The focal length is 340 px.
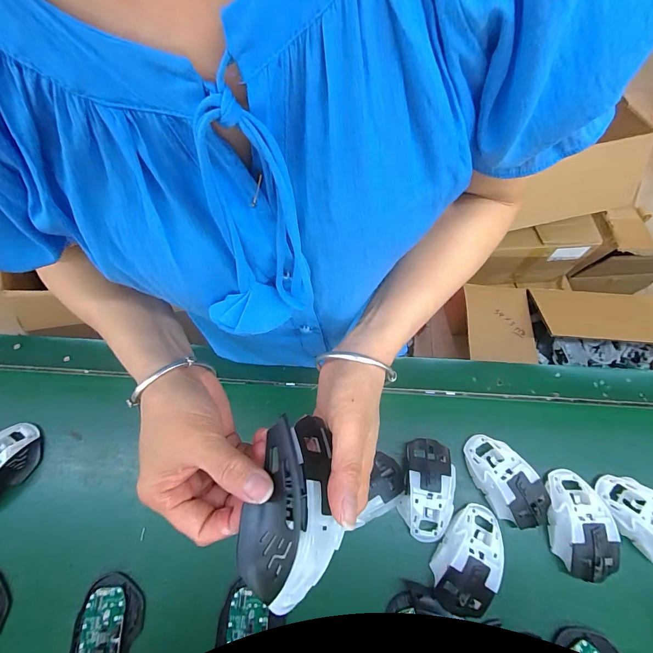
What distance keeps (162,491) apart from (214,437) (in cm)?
4.4

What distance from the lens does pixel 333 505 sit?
19.5 centimetres

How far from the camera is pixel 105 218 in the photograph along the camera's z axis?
16.7 centimetres

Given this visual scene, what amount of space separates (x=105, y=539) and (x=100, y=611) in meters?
0.07

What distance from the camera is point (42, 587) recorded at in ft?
1.33

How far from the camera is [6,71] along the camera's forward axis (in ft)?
0.41

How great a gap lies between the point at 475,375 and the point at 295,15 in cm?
46.9

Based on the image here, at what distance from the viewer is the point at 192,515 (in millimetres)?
205

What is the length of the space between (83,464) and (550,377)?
2.162 feet

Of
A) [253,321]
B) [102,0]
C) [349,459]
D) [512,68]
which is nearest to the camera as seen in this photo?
[102,0]

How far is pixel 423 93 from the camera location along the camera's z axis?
14.6 centimetres

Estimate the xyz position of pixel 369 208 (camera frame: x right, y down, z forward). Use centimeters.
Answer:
(2.2, -6.2, 17.7)

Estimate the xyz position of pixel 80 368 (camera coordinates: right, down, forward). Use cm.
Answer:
(-36.9, 6.3, 50.8)

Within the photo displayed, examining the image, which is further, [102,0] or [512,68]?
[512,68]

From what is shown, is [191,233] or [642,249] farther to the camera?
[642,249]

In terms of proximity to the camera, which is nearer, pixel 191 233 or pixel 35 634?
pixel 191 233

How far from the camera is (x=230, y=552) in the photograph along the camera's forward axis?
0.42 metres

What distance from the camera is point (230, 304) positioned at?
0.725ft

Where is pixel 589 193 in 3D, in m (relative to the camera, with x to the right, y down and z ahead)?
(0.786, -0.397, 1.013)

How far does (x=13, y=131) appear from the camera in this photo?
13.4 cm

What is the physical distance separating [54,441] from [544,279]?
129.8cm

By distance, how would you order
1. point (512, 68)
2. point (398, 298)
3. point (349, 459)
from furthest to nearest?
point (398, 298)
point (349, 459)
point (512, 68)

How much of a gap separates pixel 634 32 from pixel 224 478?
28.5cm
